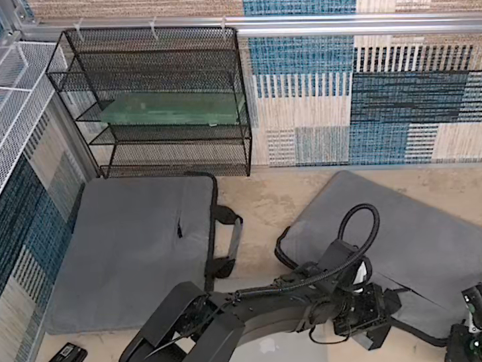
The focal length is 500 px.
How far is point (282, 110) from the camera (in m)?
1.141
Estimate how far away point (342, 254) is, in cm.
77.1
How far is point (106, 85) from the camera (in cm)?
108.0
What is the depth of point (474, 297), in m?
0.737
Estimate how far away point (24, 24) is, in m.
0.930
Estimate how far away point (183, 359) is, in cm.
53.3
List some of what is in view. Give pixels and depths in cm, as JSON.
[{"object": "grey zippered laptop bag", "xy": [132, 242], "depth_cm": 107.4}, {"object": "black wire mesh shelf", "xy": [147, 103], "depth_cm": 99.7}, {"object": "green mat on shelf", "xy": [225, 109], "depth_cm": 94.6}]
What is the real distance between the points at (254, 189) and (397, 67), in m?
0.428
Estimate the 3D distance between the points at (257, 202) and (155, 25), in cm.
43.0
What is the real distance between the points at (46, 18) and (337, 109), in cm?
60.7
